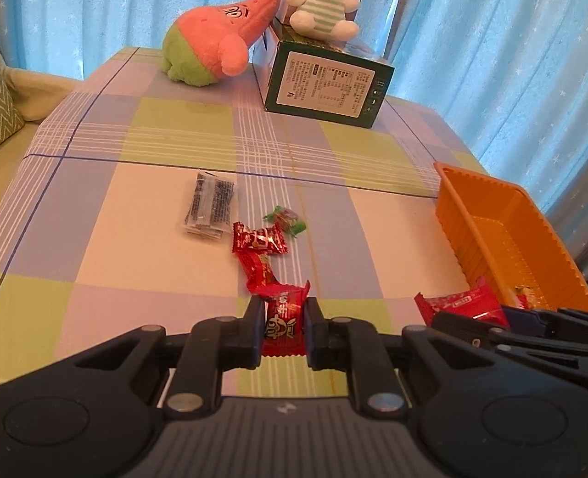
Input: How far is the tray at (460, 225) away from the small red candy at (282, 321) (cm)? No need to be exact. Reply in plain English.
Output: Straight-line distance, the tray at (460, 225) to the small red candy at (282, 321): 34 centimeters.
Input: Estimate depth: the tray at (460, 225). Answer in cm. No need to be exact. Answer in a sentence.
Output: Relative to the camera, the tray at (460, 225) sits at a depth of 39 centimeters.
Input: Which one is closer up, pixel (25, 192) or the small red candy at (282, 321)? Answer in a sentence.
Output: In the depth comparison of pixel (25, 192) and the small red candy at (282, 321), the closer one is the small red candy at (282, 321).
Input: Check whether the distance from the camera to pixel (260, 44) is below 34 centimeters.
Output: no
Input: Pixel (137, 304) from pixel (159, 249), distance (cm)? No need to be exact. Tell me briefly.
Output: Going straight from pixel (137, 304) to pixel (159, 249) covers 6 centimeters.
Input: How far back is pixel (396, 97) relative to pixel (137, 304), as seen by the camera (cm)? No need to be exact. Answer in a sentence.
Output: Pixel (396, 97) is farther from the camera than pixel (137, 304) by 60 centimeters.
